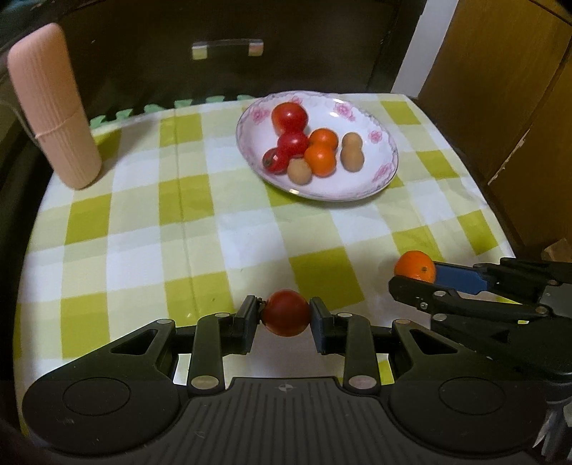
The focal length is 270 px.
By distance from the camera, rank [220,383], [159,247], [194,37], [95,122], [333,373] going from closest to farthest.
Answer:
[220,383] < [333,373] < [159,247] < [194,37] < [95,122]

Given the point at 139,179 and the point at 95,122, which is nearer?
the point at 139,179

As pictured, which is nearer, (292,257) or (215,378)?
(215,378)

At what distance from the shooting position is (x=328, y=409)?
0.051 m

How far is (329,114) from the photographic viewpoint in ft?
1.068

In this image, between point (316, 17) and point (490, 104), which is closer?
point (316, 17)

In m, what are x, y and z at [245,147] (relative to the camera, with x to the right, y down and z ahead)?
(-0.041, -0.095, 0.257)

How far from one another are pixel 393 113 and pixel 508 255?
0.914ft

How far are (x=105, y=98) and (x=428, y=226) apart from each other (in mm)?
465

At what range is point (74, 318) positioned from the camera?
175 millimetres

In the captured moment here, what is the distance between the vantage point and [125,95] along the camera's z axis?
0.949 ft

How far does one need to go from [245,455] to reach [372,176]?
28.7cm

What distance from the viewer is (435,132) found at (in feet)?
1.192

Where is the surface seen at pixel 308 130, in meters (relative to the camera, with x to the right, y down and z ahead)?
(0.029, -0.140, 0.317)

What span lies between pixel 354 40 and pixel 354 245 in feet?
0.982

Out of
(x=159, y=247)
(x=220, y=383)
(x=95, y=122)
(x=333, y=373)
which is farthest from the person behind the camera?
(x=95, y=122)

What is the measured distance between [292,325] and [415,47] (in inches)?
38.32

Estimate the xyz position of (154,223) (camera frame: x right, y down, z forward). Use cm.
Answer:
(-12.6, -1.8, 23.6)

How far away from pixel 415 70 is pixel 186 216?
952 mm

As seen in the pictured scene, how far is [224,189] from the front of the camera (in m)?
0.266

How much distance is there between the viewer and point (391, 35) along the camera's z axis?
0.288 meters

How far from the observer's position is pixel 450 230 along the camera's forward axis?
0.279m

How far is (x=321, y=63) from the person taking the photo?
327mm
